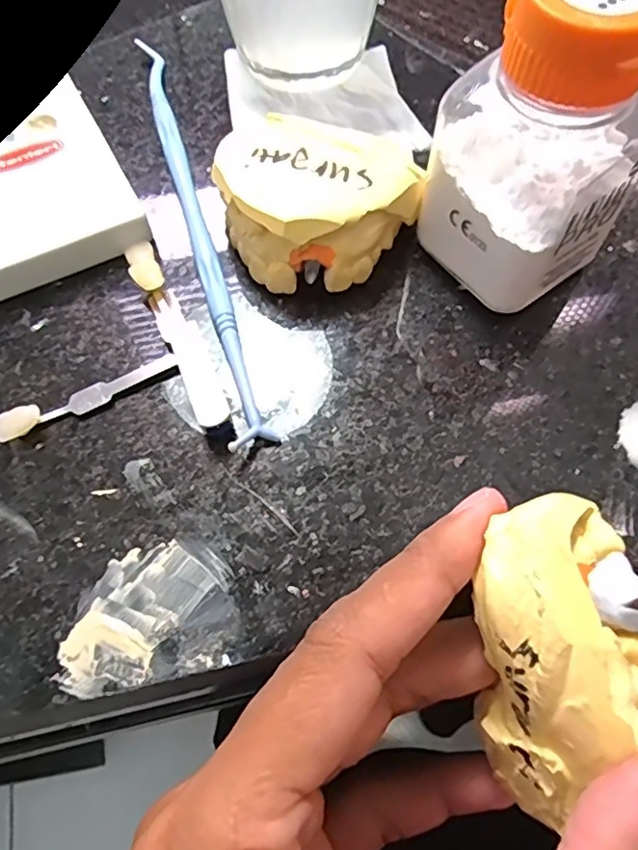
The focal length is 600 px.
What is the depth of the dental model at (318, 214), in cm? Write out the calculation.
Edges: (212, 181), (424, 181)
True size ≈ 5.9 cm
Size in pixels = 424 - 212 = 212 px
Distance from the camera = focal length · true size / size in pixels = 600 · 5.9 / 212 = 16.7 cm
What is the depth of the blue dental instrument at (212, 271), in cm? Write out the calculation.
Edges: (135, 38), (259, 439)
True size ≈ 12.6 cm
Size in pixels = √((259 - 135)² + (439 - 38)²) = 420 px
Distance from the camera = focal length · true size / size in pixels = 600 · 12.6 / 420 = 18.0 cm
